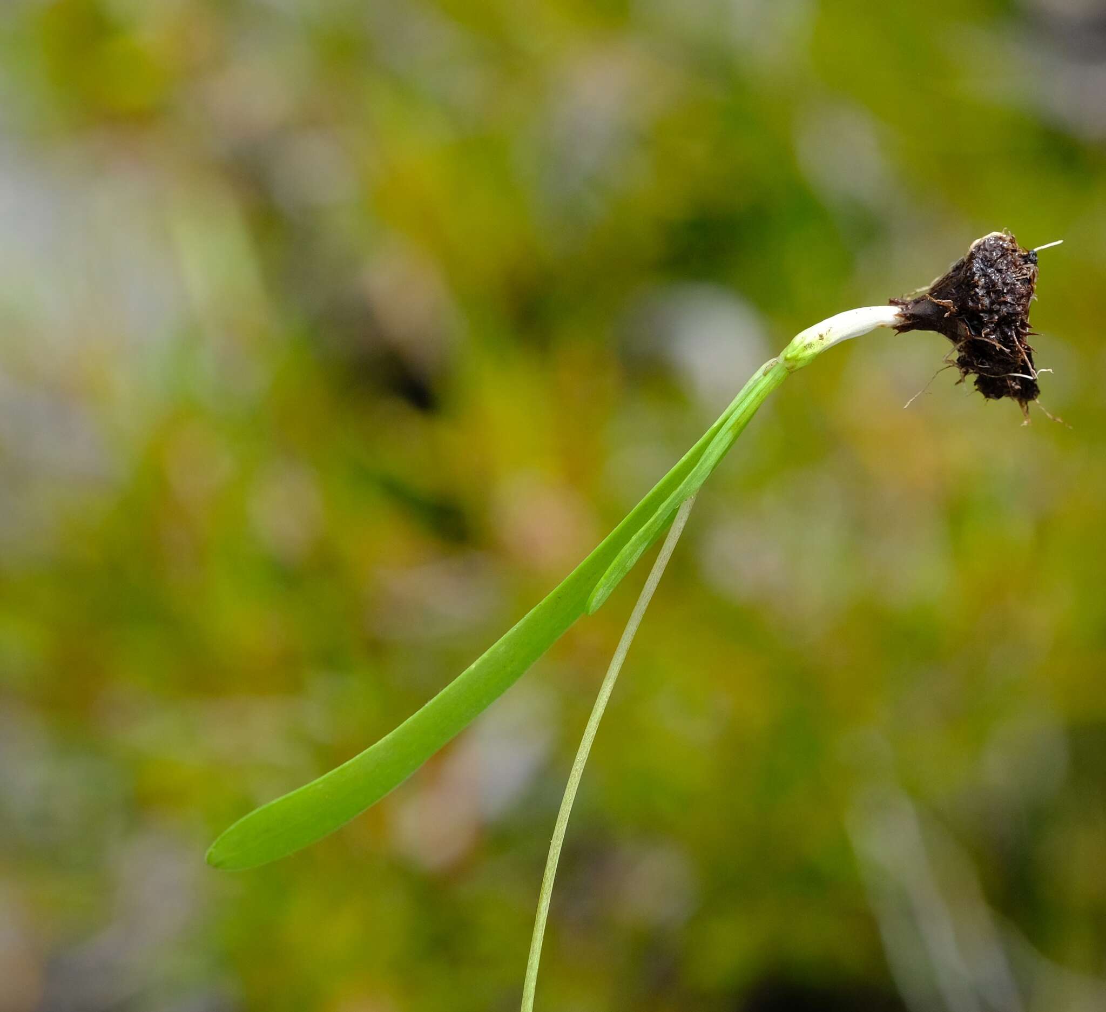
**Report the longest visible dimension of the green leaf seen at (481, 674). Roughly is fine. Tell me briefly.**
From one end to the other, the green leaf seen at (481, 674) is roughly 4 centimeters.

